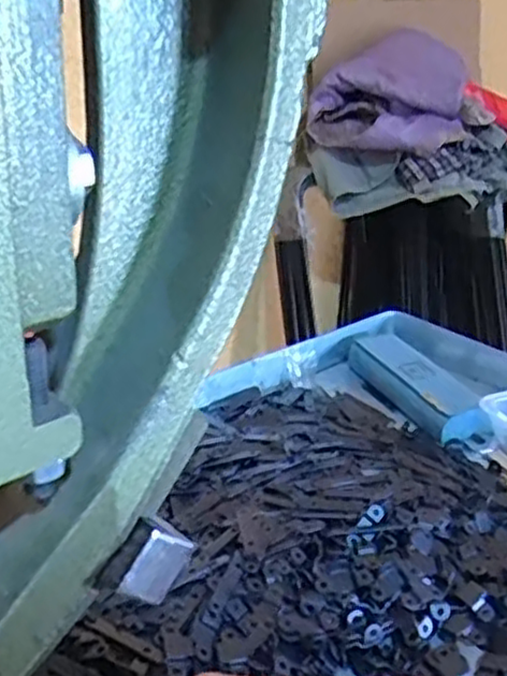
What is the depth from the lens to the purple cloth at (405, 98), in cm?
148.2
